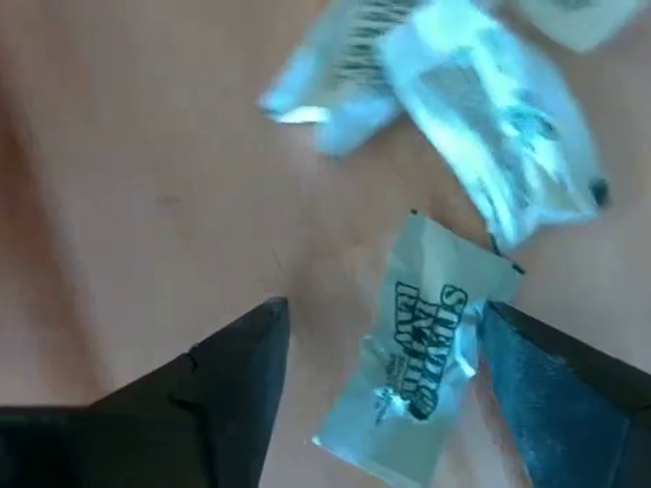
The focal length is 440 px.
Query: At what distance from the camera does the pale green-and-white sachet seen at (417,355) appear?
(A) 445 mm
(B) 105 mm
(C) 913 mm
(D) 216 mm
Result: (B)
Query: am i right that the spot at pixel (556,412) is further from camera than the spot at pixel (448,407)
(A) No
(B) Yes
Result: (A)
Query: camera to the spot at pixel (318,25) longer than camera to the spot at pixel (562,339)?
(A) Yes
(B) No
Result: (A)
